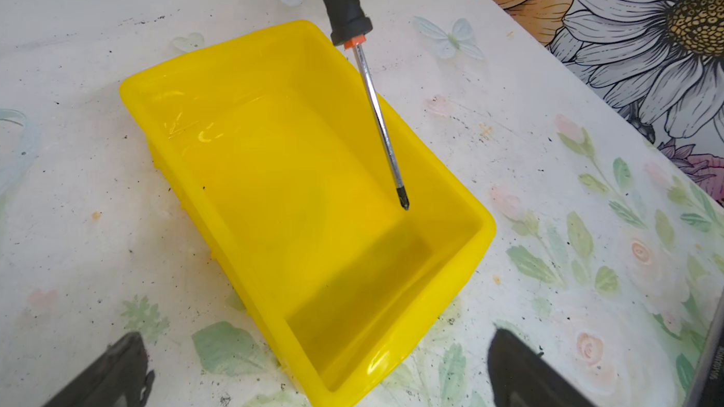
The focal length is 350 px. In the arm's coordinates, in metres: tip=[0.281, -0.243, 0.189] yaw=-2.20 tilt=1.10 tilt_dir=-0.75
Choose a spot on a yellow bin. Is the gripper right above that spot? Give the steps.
Yellow bin: pixel (347, 270)
Spot straight below the gripper: (257, 398)
Gap right in the picture: about 0.065 m
Gap up in the picture: about 0.083 m
Picture right, in the arm's axes = (cos(yaw), sin(yaw)) = (cos(-2.20), sin(-2.20)) = (-0.589, -0.808)
Picture up, in the arm's axes = (-sin(yaw), cos(yaw)) = (0.808, -0.589)
Move = gap right * picture right + gap up * picture up = 0.065 * (-0.589, -0.808) + 0.083 * (0.808, -0.589) = (0.029, -0.101) m
Goal = tip + move = (0.281, -0.243) + (0.029, -0.101) = (0.310, -0.344) m
Distance to move = sqrt(0.029^2 + (-0.101)^2) = 0.105 m
Lined up (within 0.02 m)? 0.105 >= 0.02, so no
